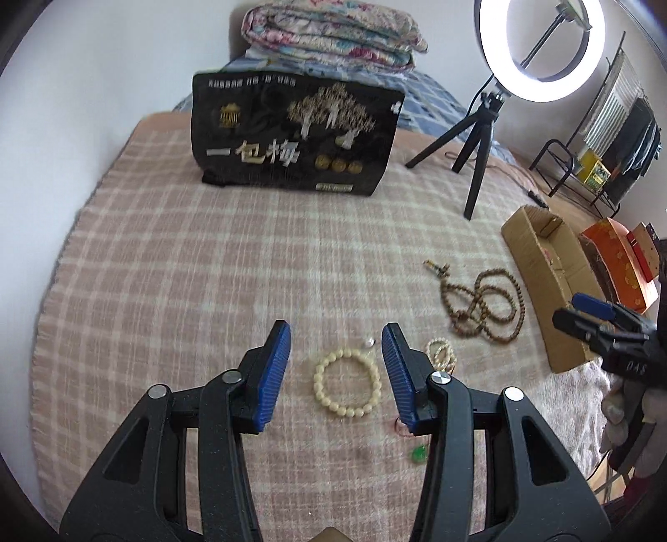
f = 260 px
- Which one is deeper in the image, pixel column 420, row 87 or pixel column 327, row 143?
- pixel column 420, row 87
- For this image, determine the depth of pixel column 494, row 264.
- about 31.5 cm
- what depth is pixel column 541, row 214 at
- about 33.9 cm
